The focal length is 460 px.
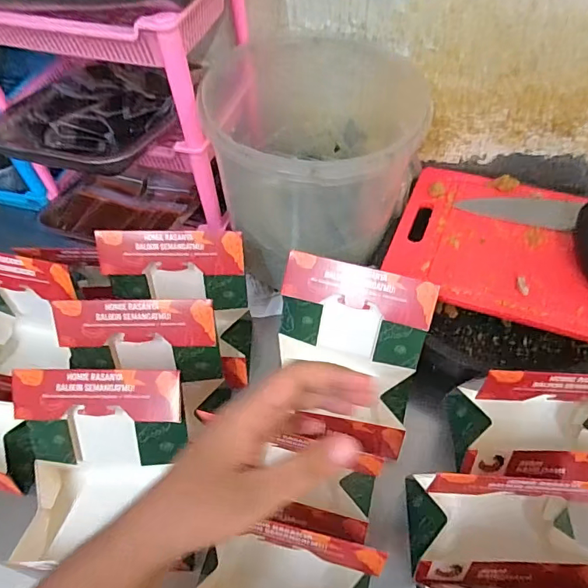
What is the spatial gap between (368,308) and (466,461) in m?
0.202

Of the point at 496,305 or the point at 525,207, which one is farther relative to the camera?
the point at 525,207

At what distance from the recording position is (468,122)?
660 millimetres

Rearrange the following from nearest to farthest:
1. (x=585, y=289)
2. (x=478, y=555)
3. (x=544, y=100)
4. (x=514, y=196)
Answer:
1. (x=478, y=555)
2. (x=585, y=289)
3. (x=544, y=100)
4. (x=514, y=196)

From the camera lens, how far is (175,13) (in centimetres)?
49.7

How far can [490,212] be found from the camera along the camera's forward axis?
2.184 feet

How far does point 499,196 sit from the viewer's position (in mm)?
672

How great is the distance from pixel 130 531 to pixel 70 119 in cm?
56.0

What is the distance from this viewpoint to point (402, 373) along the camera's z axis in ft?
1.783

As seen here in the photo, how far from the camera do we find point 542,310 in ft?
1.797

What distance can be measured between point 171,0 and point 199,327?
0.319 m

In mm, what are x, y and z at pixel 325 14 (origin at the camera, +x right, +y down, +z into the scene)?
(40, -334, 623)

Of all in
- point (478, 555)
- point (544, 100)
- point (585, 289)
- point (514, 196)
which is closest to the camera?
point (478, 555)

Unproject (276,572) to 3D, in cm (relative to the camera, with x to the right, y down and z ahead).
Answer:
(-1.8, 29.8, 45.6)

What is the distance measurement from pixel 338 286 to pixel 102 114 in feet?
1.265

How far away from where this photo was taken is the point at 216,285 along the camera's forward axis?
598mm

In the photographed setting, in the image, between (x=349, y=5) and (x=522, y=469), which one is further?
(x=349, y=5)

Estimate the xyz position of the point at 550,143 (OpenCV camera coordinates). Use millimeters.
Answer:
(337, -190, 640)

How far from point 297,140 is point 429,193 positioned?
0.690 ft

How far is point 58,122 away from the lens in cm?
61.8

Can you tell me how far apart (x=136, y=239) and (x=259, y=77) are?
29.6 centimetres

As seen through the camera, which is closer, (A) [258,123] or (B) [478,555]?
(B) [478,555]

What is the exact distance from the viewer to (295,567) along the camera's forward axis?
45.9 cm
